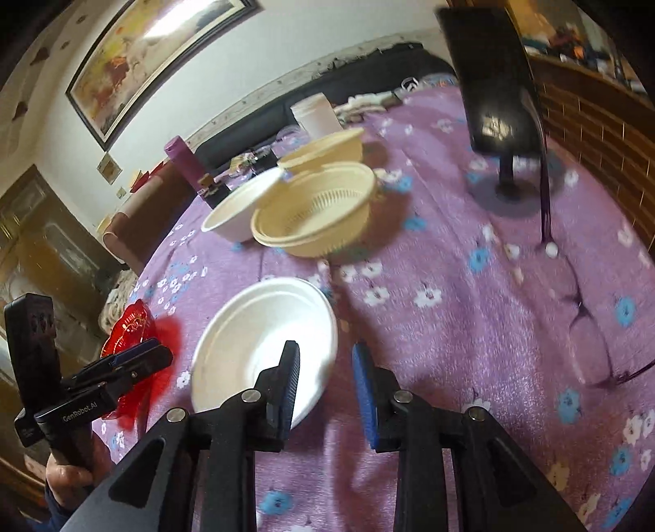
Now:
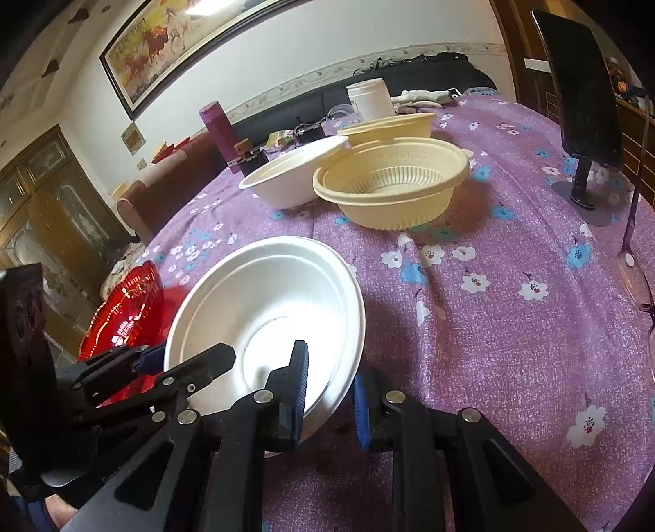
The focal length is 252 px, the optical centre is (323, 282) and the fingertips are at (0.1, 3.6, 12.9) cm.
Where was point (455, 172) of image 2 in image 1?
[364, 197]
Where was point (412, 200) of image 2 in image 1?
[326, 233]
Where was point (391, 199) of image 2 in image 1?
[310, 236]
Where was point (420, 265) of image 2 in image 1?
[330, 288]
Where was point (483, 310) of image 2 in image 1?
[379, 320]
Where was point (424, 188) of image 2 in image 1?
[337, 218]
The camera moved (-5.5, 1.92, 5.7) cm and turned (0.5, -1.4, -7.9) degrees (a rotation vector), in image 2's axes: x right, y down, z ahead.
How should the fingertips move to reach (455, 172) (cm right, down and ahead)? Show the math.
Same point in image 1: (364, 197)
Lens distortion: too large to triangulate
Estimated depth ~ 15.7 cm
Right of the camera ~ 9.9 cm
Down from the camera ~ -8.3 cm
Offset = (right, down, depth) - fingertips = (9.9, -8.3, 15.7) - (0.1, 3.6, 12.9) = (9.8, -11.9, 2.8) cm
Between the fingers? no
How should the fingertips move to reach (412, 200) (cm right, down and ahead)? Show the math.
Same point in image 1: (326, 233)
Lens distortion: too large to triangulate
Estimated depth ~ 16.0 cm
Right of the camera ~ 6.2 cm
Down from the camera ~ -5.7 cm
Offset = (right, down, depth) - fingertips = (6.2, -5.7, 16.0) - (0.1, 3.6, 12.9) = (6.1, -9.3, 3.1) cm
Between the fingers? no
